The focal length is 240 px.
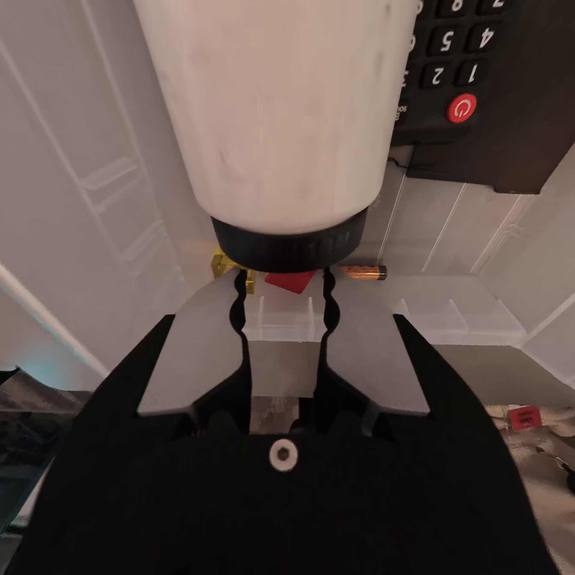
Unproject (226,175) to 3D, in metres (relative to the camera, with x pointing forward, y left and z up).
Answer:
(0.064, 0.016, 0.030)

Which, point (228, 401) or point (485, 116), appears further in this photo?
point (485, 116)

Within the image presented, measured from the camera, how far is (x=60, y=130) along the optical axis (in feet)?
0.19

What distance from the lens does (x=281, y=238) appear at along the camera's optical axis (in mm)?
77

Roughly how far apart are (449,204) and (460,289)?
0.201 feet

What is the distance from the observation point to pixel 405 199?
0.14m

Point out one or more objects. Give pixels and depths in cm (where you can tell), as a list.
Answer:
- clear plastic bin [78,155]
- black cap [286,249]: 8.0 cm
- white bottle [280,124]: 5.4 cm
- black remote control [466,62]: 8.3 cm
- battery [362,271]: 16.4 cm
- red block [290,281]: 14.1 cm

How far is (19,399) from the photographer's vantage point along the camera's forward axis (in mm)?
2025

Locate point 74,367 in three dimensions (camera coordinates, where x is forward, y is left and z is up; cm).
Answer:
(28.4, 25.1, -9.4)

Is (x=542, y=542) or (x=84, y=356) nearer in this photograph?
(x=542, y=542)

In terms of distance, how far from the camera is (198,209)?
0.13 metres

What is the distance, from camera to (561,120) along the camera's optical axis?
11.1 cm

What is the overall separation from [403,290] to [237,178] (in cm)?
14.2

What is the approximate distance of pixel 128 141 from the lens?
77 mm

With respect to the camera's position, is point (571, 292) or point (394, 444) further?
point (571, 292)

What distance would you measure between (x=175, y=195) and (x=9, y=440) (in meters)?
3.71

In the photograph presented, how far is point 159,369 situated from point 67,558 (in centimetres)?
3.8

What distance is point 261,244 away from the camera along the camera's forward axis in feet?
0.26
